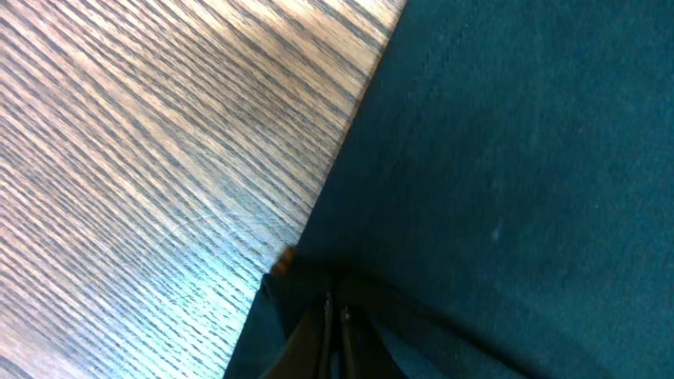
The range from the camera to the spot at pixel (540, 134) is 10.4 centimetres.
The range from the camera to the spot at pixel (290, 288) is 11.3 centimetres.
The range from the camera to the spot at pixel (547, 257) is 10.9 centimetres.
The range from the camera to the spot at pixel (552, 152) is 10.5 centimetres.
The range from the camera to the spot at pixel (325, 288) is 11.3 centimetres.
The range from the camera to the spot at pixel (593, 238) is 10.7 centimetres.
